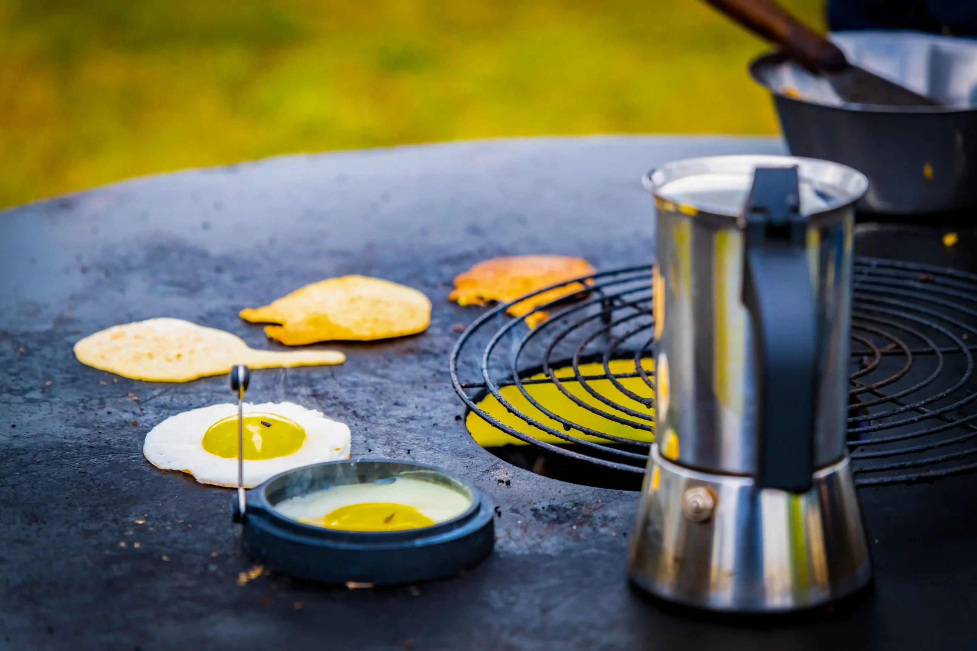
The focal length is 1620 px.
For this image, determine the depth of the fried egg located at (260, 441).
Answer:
781 mm
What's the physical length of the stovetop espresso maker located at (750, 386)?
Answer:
179 mm
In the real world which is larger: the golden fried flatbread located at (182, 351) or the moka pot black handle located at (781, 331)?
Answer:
the golden fried flatbread
